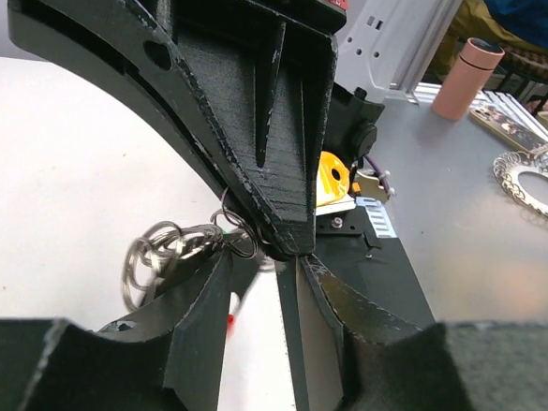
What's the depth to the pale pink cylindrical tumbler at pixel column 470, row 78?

66.7 centimeters

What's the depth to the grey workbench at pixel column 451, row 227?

50.6 centimeters

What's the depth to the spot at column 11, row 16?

10.8 centimeters

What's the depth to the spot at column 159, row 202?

42.9 centimeters

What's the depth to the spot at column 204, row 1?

11.0 centimeters

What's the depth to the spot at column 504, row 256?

48.8 centimeters

